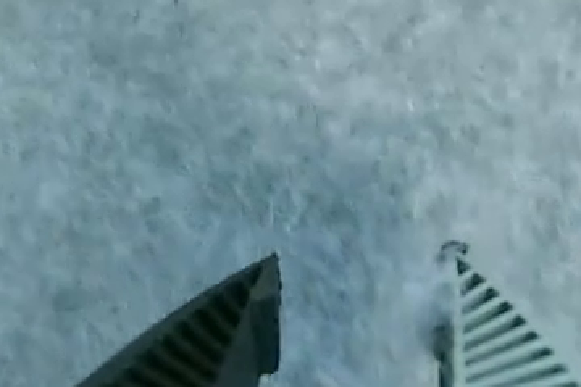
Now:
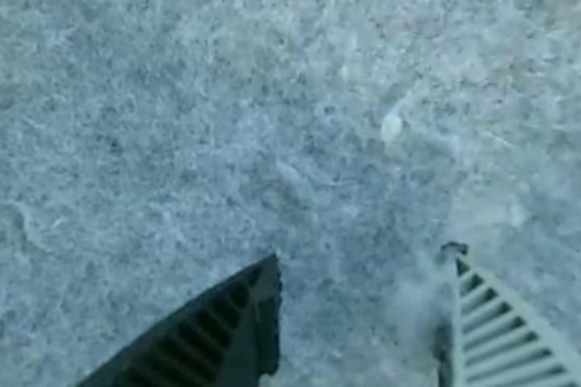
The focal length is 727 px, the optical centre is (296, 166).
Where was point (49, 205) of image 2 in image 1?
out of view
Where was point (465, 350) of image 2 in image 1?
on the gripper
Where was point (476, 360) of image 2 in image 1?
on the gripper
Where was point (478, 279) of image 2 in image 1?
on the gripper
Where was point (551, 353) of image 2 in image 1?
on the gripper
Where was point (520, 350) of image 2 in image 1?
on the gripper
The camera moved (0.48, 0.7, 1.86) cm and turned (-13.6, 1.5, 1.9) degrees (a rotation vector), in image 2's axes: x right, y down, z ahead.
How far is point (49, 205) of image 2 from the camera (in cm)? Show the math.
In image 1: out of view, so can't triangulate
Estimated depth ~ 14.3 cm
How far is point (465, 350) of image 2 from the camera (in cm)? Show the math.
In image 1: it moves with the camera, so can't triangulate
Estimated depth ~ 9.6 cm
